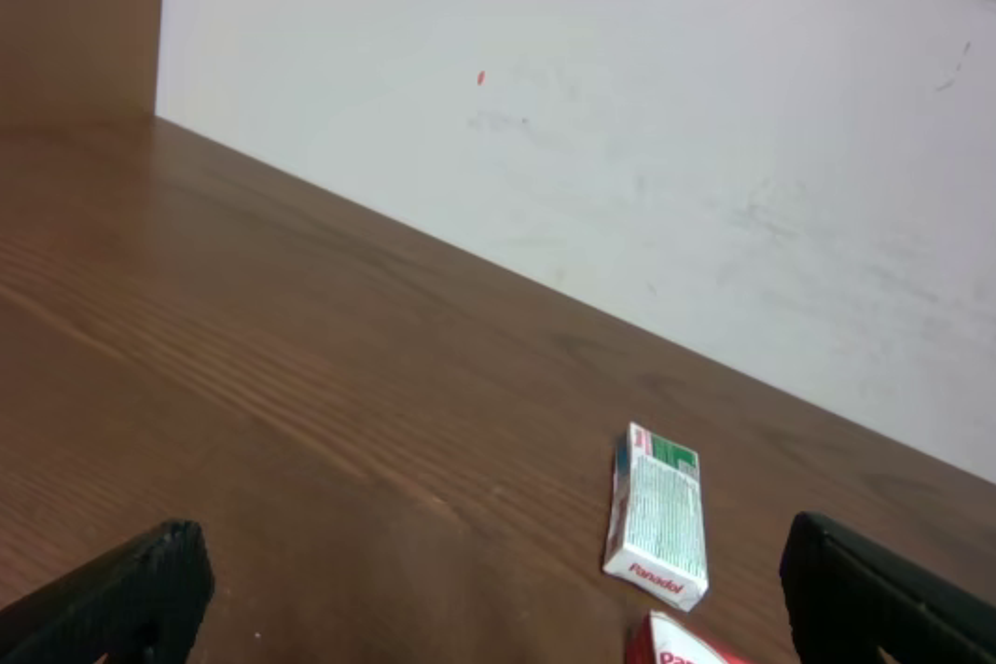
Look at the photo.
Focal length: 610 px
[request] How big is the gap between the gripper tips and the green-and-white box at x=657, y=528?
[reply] ~26.2cm
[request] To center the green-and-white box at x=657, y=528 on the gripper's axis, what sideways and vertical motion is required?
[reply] 9.6cm to the right and 16.7cm down
